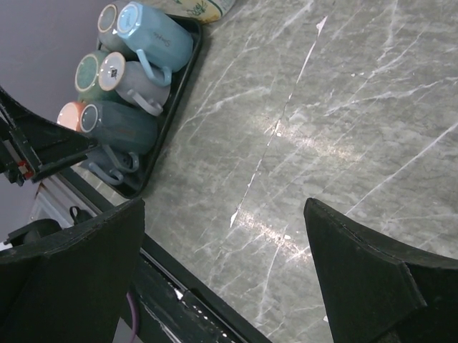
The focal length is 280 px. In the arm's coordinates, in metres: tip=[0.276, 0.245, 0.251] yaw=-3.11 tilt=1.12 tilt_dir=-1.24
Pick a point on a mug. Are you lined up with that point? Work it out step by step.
Mug: at (161, 43)
Going straight down, the gripper lands at: (332, 212)
Gap right in the picture ≈ -0.234 m
Gap up in the picture ≈ 0.270 m
Picture right, in the arm's axes = (cos(yaw), sin(yaw)) = (cos(-3.11), sin(-3.11)) = (-1.000, -0.032)
Picture up, in the arm's axes = (-sin(yaw), cos(yaw)) = (0.032, -1.000)
Move = gap right × picture right + gap up × picture up = -0.234 × (-1.000, -0.032) + 0.270 × (0.032, -1.000) = (0.243, -0.263) m
Goal = tip + move = (0.276, 0.245) + (0.243, -0.263) = (0.519, -0.018) m
Length of the move = √(0.243² + (-0.263)²) = 0.358 m
Lined up (within 0.02 m)? 0.358 ≥ 0.02, so no
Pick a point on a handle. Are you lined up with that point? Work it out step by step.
Handle: at (153, 107)
Going straight down, the gripper lands at: (332, 212)
Gap right in the picture ≈ -0.279 m
Gap up in the picture ≈ 0.181 m
Picture right, in the arm's axes = (cos(yaw), sin(yaw)) = (cos(-3.11), sin(-3.11)) = (-1.000, -0.032)
Picture up, in the arm's axes = (-sin(yaw), cos(yaw)) = (0.032, -1.000)
Move = gap right × picture right + gap up × picture up = -0.279 × (-1.000, -0.032) + 0.181 × (0.032, -1.000) = (0.285, -0.172) m
Goal = tip + move = (0.276, 0.245) + (0.285, -0.172) = (0.561, 0.073) m
Length of the move = √(0.285² + (-0.172)²) = 0.333 m
Lined up (within 0.02 m)? 0.333 ≥ 0.02, so no
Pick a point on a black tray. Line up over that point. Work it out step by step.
Black tray: at (136, 181)
Going straight down, the gripper lands at: (332, 212)
Gap right in the picture ≈ -0.356 m
Gap up in the picture ≈ 0.059 m
Picture right, in the arm's axes = (cos(yaw), sin(yaw)) = (cos(-3.11), sin(-3.11)) = (-1.000, -0.032)
Picture up, in the arm's axes = (-sin(yaw), cos(yaw)) = (0.032, -1.000)
Move = gap right × picture right + gap up × picture up = -0.356 × (-1.000, -0.032) + 0.059 × (0.032, -1.000) = (0.358, -0.048) m
Goal = tip + move = (0.276, 0.245) + (0.358, -0.048) = (0.634, 0.197) m
Length of the move = √(0.358² + (-0.048)²) = 0.361 m
Lined up before the move (within 0.02 m)? 0.361 ≥ 0.02, so no
